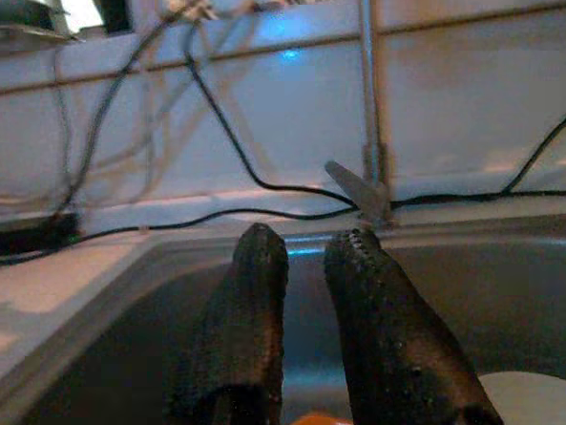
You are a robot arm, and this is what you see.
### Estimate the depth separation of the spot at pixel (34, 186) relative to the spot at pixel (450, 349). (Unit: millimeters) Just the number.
443

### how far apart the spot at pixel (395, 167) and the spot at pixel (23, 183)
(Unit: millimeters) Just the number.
483

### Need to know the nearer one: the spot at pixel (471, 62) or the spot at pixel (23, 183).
spot at pixel (471, 62)

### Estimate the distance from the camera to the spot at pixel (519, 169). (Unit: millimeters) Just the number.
427

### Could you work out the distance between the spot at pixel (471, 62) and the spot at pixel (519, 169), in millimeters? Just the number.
132

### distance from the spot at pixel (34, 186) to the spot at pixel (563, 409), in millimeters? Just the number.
628

